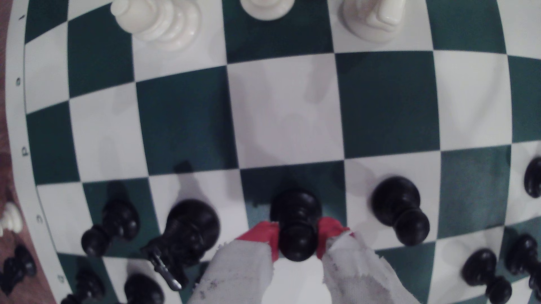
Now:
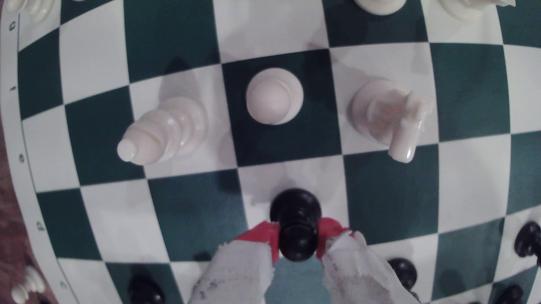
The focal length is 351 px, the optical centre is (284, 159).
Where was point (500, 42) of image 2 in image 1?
out of view
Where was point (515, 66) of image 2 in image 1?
out of view
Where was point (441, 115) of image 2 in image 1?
[433, 23]
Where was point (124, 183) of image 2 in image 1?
[112, 88]
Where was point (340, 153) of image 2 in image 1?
[331, 50]
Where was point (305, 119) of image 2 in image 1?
[296, 16]
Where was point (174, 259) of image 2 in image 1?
[153, 171]
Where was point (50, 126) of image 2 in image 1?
[51, 43]
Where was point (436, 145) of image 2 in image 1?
[430, 52]
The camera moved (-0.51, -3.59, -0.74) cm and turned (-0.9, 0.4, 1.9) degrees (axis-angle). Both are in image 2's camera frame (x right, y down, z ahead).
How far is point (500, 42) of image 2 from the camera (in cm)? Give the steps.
Same point in image 1: out of view, so can't triangulate
Depth ≈ 10.2 cm
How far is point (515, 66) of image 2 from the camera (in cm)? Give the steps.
Same point in image 1: out of view, so can't triangulate
Depth ≈ 10.4 cm
